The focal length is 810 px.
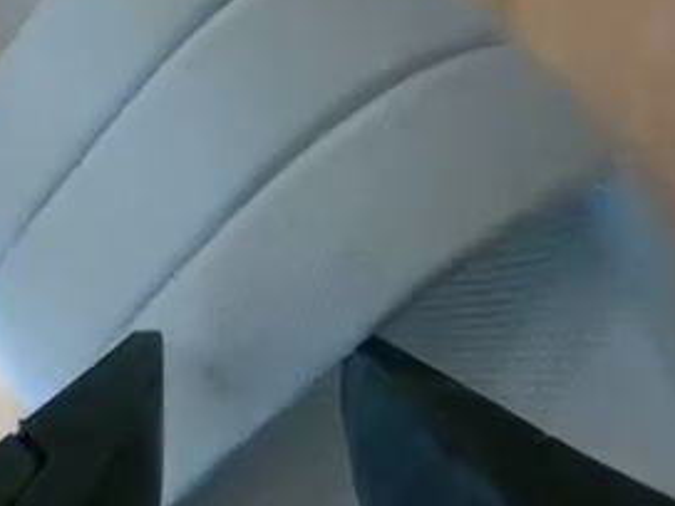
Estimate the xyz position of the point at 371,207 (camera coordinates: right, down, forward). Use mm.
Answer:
(4, -6, 114)

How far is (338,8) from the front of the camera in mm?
120

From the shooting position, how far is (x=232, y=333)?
11.6cm

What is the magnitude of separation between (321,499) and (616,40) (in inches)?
3.73

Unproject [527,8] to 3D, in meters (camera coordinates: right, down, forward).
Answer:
(0.035, -0.046, 0.158)

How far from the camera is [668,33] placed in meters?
0.147

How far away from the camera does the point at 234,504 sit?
0.458 ft

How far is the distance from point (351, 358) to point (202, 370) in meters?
0.027

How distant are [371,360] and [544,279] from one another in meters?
0.045

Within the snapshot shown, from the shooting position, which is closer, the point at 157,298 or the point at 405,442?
the point at 405,442

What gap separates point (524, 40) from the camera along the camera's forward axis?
0.519 ft

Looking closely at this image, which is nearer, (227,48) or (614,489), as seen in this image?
(614,489)

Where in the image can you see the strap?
[254, 455]

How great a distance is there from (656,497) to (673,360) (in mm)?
64

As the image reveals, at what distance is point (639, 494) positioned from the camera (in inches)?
2.73

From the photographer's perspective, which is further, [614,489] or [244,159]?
[244,159]

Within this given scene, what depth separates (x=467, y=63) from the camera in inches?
4.75

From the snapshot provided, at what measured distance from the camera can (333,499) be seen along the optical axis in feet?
0.458
